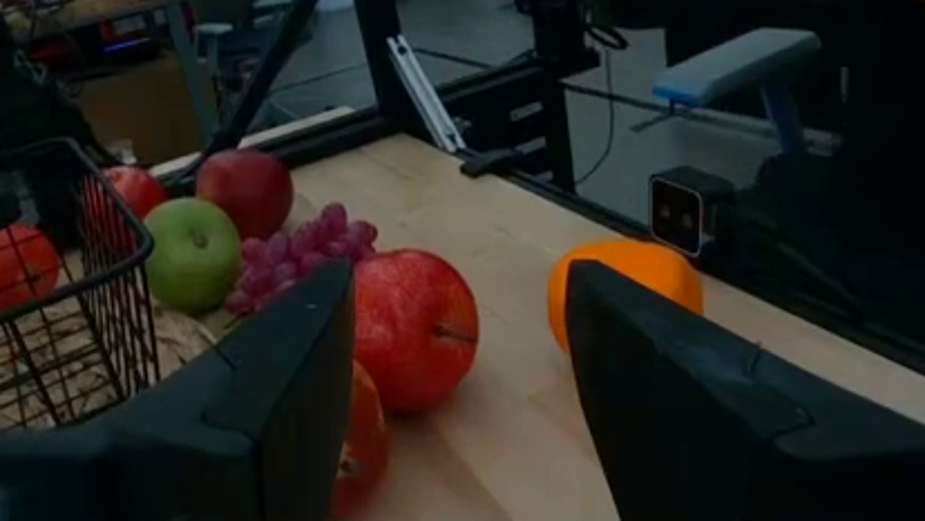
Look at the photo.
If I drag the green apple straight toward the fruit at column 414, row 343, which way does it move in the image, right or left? right
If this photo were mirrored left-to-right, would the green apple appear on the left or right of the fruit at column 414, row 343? right
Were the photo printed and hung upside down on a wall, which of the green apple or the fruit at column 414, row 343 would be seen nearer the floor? the green apple
